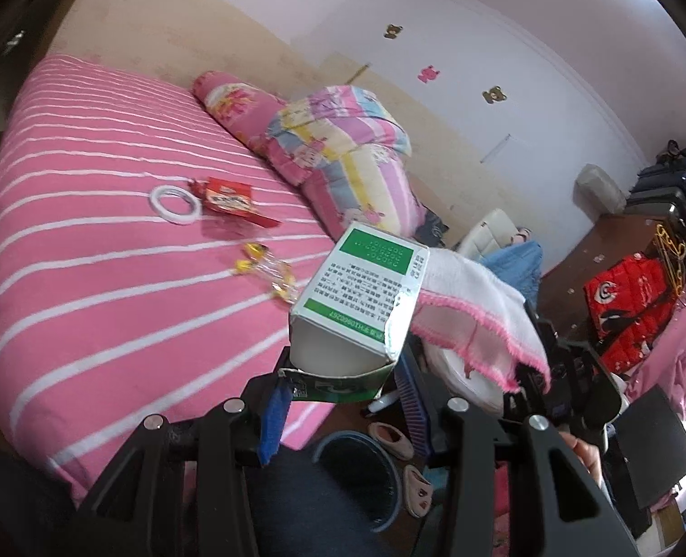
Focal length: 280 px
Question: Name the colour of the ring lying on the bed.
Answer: White.

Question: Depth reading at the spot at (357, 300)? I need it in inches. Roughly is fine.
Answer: Approx. 4 inches

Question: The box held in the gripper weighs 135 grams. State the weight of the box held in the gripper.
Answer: The box held in the gripper weighs 135 grams.

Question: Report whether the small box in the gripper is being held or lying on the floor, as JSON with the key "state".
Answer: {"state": "held"}

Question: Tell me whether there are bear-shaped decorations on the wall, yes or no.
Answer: Yes, there are.

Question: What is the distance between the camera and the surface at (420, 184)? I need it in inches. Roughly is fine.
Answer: Approx. 74 inches

